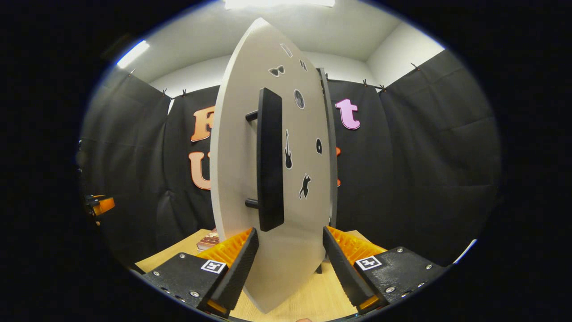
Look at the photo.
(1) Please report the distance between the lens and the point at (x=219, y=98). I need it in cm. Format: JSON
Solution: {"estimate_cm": 13.1}
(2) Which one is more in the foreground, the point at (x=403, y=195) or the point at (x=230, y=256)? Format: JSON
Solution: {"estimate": "point at (x=230, y=256)"}
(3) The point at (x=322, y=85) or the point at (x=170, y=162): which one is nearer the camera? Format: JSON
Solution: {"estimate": "point at (x=322, y=85)"}
